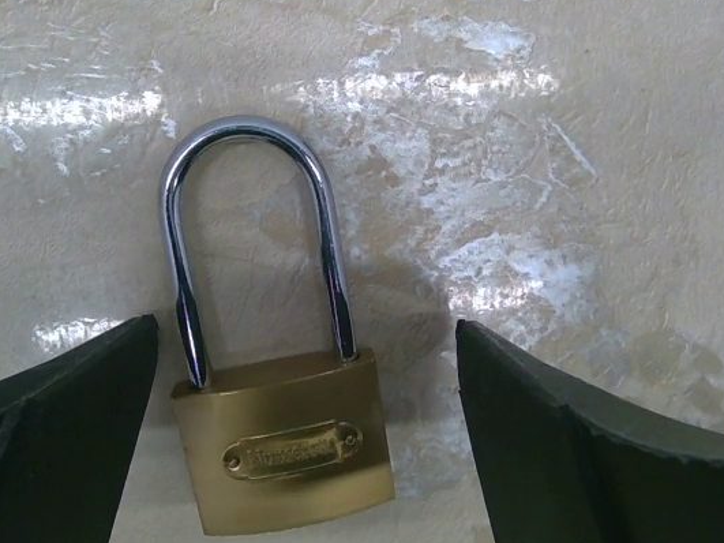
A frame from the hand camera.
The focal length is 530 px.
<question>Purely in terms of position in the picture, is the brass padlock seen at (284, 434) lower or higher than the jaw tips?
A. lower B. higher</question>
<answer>A. lower</answer>
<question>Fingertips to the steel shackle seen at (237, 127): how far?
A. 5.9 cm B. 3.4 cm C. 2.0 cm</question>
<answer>A. 5.9 cm</answer>
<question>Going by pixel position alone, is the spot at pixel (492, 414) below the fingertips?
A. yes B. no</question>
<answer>A. yes</answer>
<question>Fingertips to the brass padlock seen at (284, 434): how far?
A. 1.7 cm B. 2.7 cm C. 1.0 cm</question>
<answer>B. 2.7 cm</answer>
